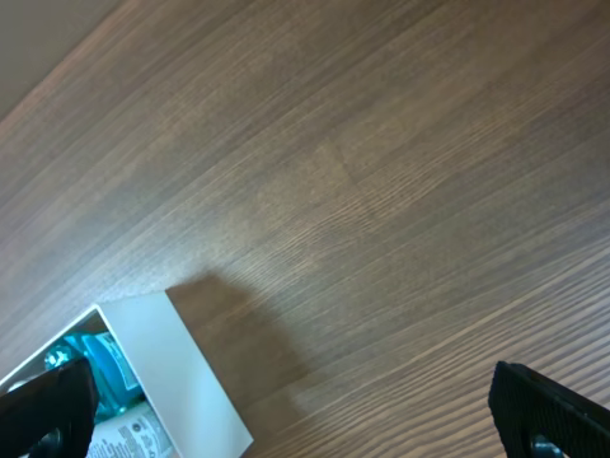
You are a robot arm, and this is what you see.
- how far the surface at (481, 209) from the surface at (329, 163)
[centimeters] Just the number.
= 14.7
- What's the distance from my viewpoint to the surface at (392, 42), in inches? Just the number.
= 15.6
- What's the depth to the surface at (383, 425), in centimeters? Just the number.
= 39.0
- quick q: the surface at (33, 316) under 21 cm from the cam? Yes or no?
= no
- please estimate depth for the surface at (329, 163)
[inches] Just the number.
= 16.1
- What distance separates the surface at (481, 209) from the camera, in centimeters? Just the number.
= 37.1
